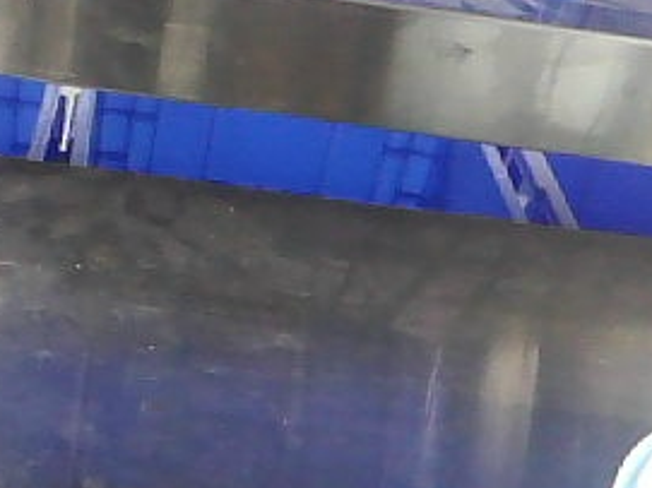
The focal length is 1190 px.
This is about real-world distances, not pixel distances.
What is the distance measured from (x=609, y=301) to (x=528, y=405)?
0.10m

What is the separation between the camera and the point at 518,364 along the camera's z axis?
49.6 centimetres

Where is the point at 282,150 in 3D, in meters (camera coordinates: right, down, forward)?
(-0.043, -0.092, 1.185)

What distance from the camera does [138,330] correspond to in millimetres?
459

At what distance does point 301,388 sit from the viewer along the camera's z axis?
17.79 inches

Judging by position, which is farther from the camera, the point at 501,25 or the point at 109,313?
the point at 501,25

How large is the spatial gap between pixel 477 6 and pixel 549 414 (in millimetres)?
189

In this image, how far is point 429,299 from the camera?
1.719ft

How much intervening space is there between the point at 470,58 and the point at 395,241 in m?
0.09

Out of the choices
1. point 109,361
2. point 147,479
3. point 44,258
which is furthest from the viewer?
point 44,258

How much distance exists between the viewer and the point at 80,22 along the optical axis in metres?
0.51

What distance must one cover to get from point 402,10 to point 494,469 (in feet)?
0.67

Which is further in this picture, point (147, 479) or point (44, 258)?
point (44, 258)

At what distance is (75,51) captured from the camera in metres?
0.52

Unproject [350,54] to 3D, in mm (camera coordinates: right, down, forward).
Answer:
(10, -83, 531)

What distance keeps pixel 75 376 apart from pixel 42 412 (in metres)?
0.03

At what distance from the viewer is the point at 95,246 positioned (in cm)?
50.2

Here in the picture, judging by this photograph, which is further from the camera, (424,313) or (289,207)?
(289,207)

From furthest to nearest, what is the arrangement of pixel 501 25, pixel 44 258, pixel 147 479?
pixel 501 25
pixel 44 258
pixel 147 479

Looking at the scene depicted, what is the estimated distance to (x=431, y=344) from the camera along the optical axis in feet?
1.62

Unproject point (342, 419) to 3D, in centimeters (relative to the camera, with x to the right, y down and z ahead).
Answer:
(0.6, 6.5, 44.0)

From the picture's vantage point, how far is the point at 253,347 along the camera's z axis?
46.7 centimetres

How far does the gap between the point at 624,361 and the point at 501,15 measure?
15.8 cm
